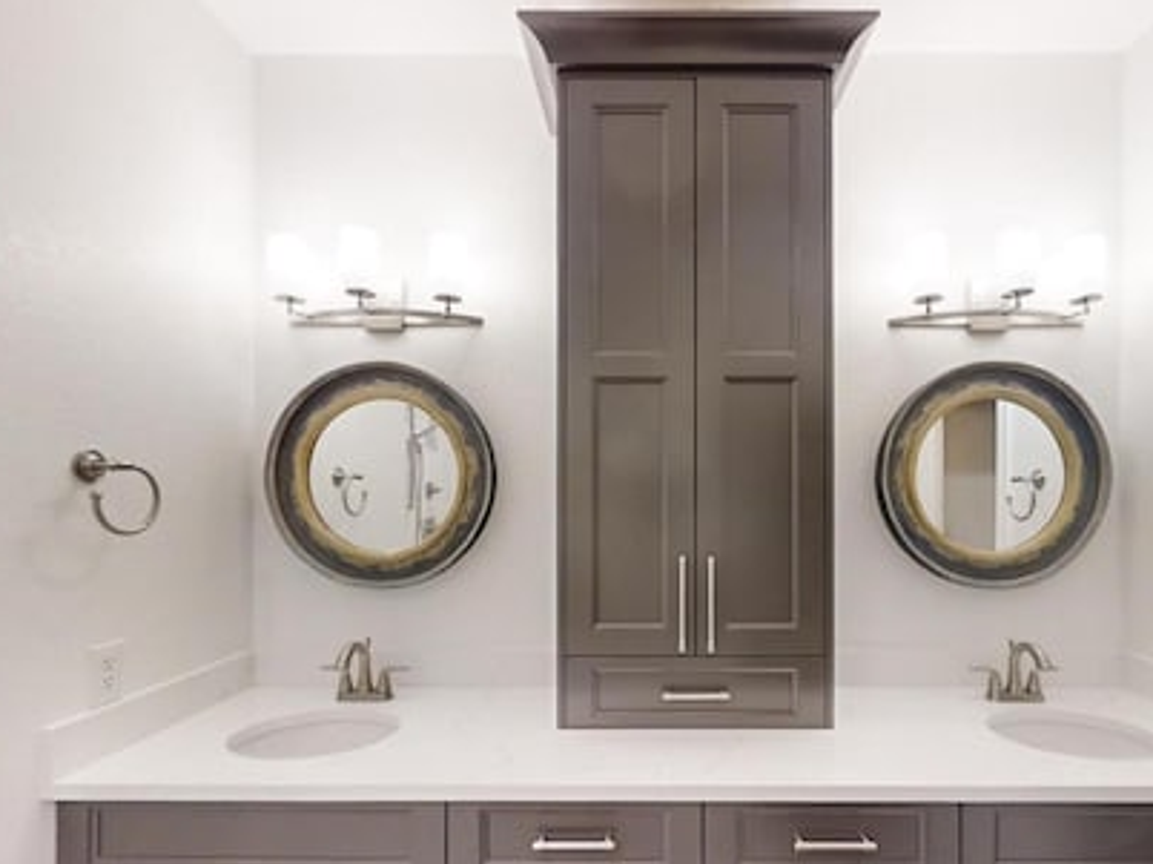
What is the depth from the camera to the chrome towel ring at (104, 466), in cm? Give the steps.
Edges: (74, 479), (158, 480)
True size across the view ≈ 16.4 cm
Size in pixels = sqrt((158 - 74)^2 + (480 - 479)^2) = 84 px
Focal length ≈ 850 px
Depth = focal length * true size / size in pixels = 850 * 16.4 / 84 = 166.0 cm
